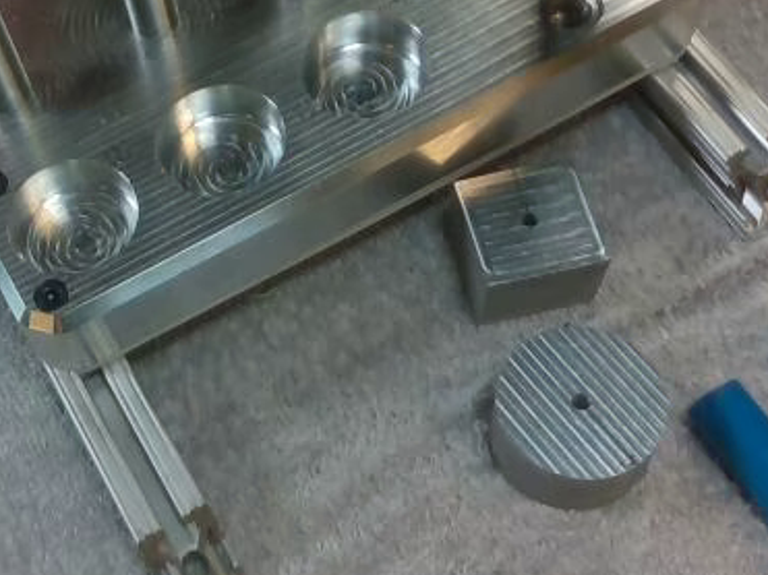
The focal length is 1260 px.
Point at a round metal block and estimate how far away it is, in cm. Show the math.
Location: (578, 416)
Opposite edges: (534, 499), (614, 338)
Size in the image = sqrt((614 - 534)**2 + (499 - 338)**2) = 180 px
Real size ~ 5.4 cm
Depth = focal length * real size / size in the image = 1260 * 5.4 / 180 = 37.8 cm
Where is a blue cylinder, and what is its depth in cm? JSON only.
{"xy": [729, 422], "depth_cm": 37.9}
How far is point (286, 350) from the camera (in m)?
0.421
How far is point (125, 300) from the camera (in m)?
0.377
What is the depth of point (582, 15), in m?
0.395
